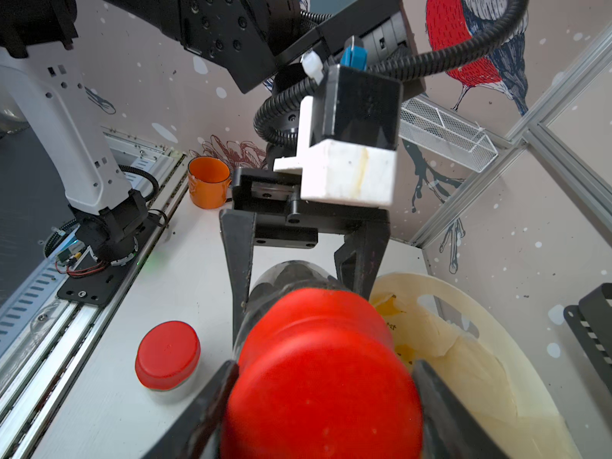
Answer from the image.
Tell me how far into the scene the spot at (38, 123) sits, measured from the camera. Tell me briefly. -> About 310 mm from the camera.
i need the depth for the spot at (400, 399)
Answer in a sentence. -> Its depth is about 73 mm.
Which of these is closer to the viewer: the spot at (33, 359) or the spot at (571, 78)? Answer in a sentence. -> That would be the spot at (33, 359).
